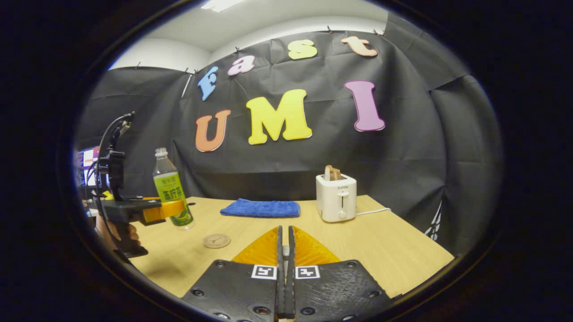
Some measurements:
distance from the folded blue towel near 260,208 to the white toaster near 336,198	332 millimetres
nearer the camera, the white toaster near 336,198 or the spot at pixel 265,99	the white toaster near 336,198
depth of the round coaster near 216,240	339 millimetres
